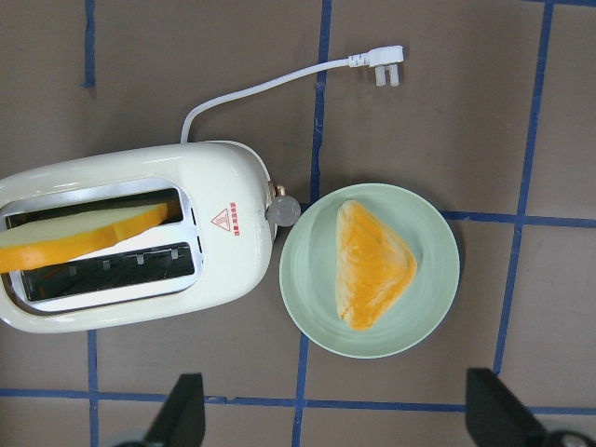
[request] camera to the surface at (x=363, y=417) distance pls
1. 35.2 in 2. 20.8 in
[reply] 2
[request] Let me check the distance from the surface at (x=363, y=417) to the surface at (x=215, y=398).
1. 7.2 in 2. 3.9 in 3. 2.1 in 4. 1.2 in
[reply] 1
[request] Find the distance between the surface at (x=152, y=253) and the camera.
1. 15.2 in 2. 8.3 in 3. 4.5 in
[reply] 1
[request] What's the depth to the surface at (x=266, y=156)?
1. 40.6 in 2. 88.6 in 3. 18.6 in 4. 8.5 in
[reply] 3
